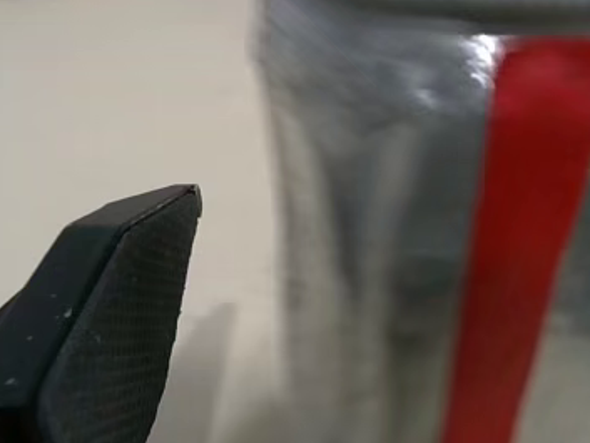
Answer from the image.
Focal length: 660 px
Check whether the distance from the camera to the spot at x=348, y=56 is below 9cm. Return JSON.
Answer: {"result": true}
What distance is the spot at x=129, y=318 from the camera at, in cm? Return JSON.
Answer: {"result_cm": 7.6}
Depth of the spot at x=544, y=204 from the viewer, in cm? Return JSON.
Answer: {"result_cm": 5.8}
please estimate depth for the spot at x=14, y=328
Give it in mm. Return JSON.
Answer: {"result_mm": 67}
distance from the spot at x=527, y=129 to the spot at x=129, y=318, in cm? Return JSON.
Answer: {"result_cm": 4.7}
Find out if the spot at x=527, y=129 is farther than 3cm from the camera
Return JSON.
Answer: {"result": true}
